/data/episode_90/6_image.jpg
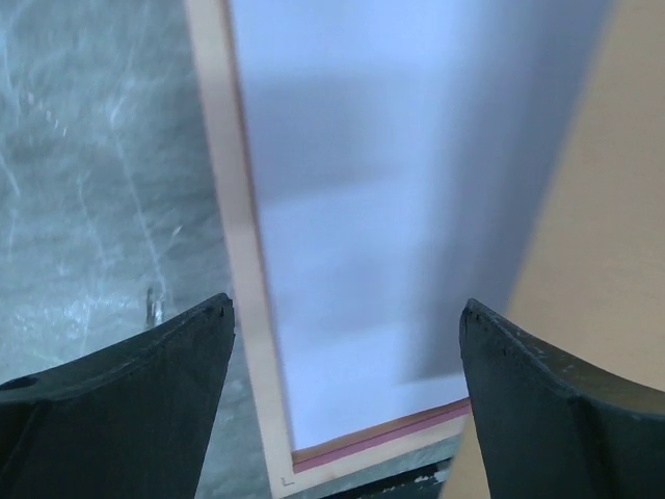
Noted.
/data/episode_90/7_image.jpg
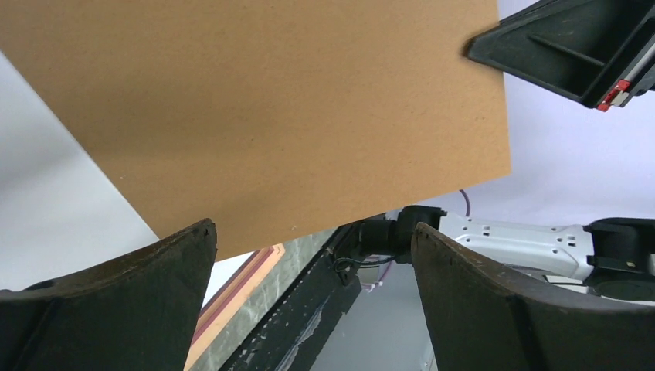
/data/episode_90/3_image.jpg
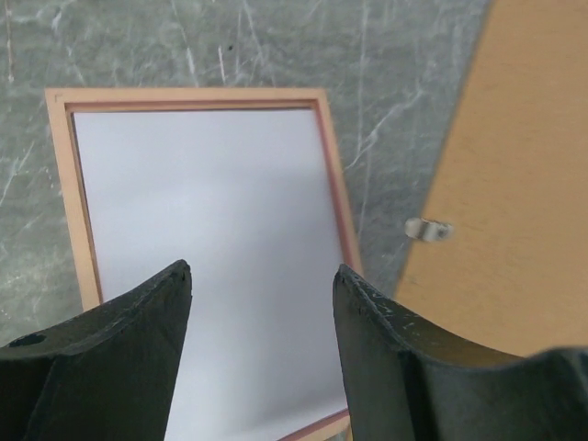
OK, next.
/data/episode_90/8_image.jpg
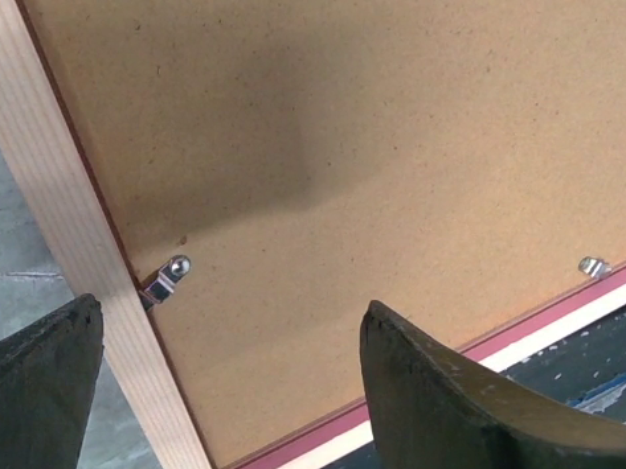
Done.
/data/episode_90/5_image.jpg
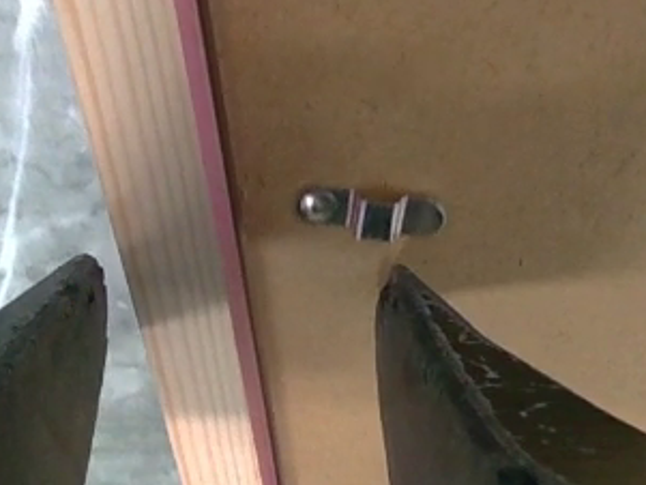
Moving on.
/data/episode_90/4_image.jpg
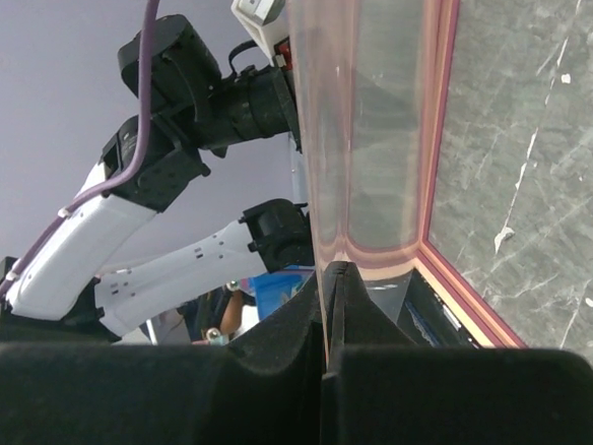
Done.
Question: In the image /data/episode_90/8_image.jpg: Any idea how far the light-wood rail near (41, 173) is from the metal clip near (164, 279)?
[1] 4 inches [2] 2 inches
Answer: [2]

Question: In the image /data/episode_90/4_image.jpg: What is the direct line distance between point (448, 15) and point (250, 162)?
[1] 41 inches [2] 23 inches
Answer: [2]

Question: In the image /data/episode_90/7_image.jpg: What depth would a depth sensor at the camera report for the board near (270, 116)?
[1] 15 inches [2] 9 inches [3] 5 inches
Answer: [2]

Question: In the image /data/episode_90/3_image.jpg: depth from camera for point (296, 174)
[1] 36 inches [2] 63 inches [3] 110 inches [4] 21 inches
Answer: [4]

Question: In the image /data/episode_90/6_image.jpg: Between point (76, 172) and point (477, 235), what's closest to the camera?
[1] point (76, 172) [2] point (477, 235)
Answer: [1]

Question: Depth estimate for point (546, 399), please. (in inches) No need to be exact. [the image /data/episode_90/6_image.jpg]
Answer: 3 inches

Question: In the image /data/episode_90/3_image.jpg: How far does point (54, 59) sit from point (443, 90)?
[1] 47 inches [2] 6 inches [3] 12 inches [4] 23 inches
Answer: [4]

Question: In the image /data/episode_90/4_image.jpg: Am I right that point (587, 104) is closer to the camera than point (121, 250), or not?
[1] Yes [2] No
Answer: [1]

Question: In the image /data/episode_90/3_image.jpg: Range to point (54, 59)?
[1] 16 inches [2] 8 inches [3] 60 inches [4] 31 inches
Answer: [1]

